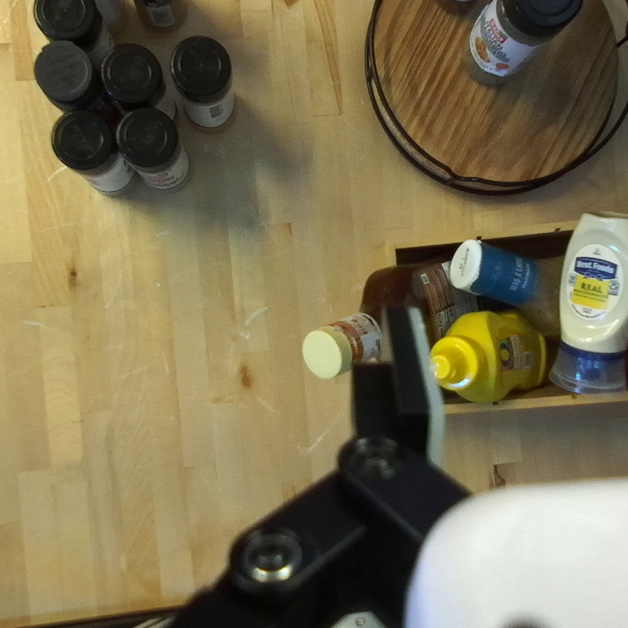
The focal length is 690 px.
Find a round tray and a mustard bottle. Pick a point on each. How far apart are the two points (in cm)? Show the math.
Round tray: pixel (493, 138), depth: about 61.6 cm
Mustard bottle: pixel (488, 360), depth: about 52.3 cm
Difference in the image plane: about 19.5 cm
Depth difference = 61.6 - 52.3 = 9.3 cm
Straight-line distance = sqrt(difference in the image plane^2 + depth difference^2) = sqrt(19.5^2 + 9.3^2) = 21.6 cm
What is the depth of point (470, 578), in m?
0.080
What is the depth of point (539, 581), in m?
0.079
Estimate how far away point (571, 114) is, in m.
0.623
